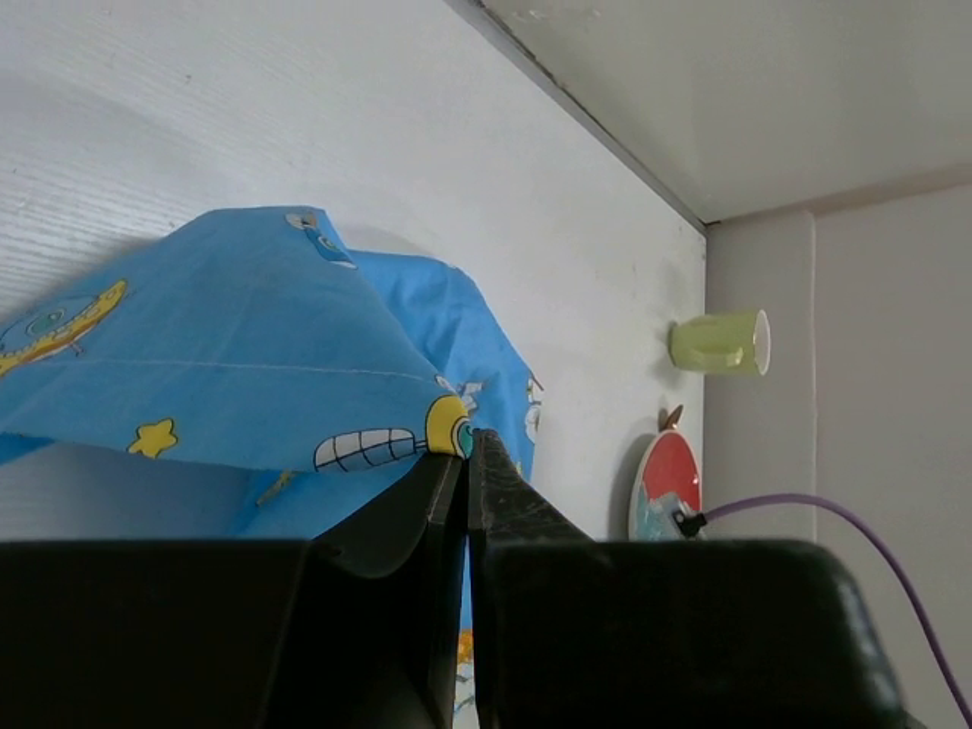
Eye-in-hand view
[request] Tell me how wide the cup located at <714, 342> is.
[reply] Approx. 7.5 cm
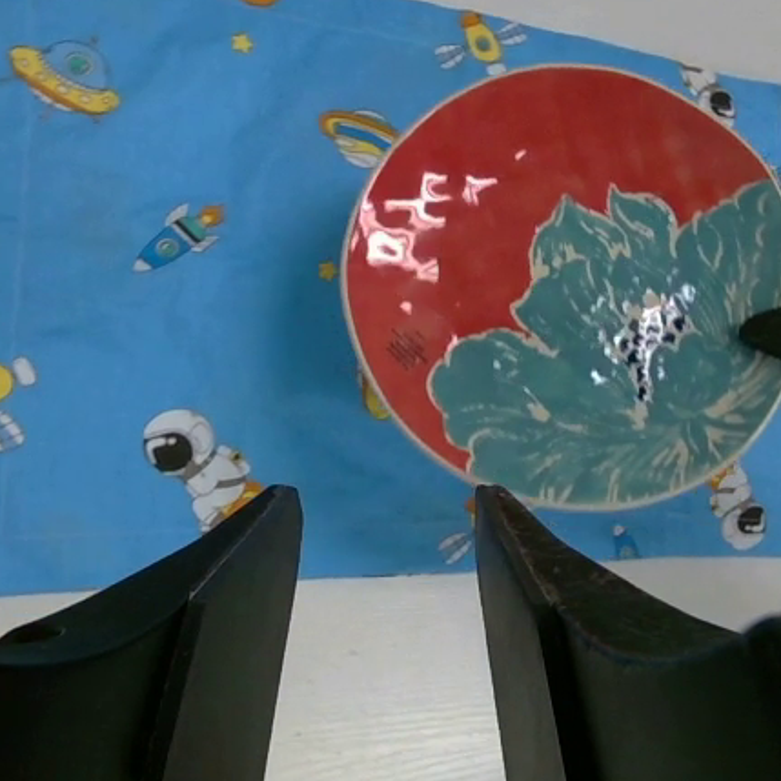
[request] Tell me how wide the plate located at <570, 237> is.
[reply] Approx. 19.0 cm
